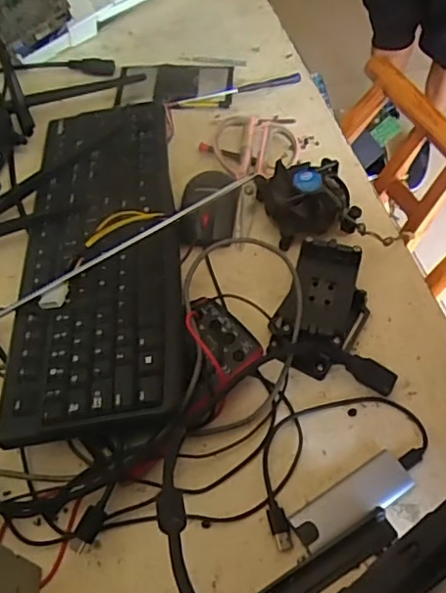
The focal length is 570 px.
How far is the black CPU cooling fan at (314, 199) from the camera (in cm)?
61.3
